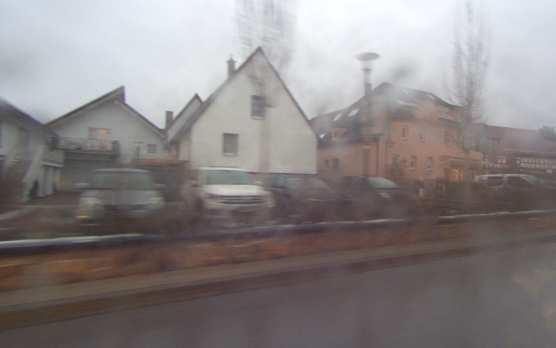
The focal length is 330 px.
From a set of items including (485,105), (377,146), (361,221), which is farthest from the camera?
(377,146)

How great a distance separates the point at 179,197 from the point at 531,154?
54640 mm

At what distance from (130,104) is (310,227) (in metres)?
30.1

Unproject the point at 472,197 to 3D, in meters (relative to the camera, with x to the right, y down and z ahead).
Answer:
(5.49, 0.63, 9.31)

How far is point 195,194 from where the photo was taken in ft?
18.1

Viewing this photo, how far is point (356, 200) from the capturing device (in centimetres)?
739

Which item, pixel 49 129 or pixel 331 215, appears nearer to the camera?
pixel 331 215

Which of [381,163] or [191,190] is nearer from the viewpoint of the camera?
[191,190]

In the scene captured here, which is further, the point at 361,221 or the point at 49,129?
the point at 49,129

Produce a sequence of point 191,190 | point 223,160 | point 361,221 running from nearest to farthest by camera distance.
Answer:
1. point 191,190
2. point 361,221
3. point 223,160

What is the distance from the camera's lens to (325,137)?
36.4 metres

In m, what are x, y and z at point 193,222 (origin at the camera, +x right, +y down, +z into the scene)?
(-1.35, 0.74, 5.35)

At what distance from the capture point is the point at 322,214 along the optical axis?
6.46 meters

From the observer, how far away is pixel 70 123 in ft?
99.0

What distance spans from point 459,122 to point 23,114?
23.5 meters

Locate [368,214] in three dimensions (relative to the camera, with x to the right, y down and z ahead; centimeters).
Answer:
(189, 82, 697)

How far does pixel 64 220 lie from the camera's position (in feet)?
15.9

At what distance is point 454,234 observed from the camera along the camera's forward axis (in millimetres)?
7402

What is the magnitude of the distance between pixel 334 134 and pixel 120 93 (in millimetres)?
21316

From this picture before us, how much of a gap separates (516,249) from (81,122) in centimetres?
3340

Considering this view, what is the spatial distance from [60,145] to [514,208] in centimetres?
3322

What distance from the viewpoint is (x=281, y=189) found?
19.6 ft

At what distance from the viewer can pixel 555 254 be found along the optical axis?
6.38m
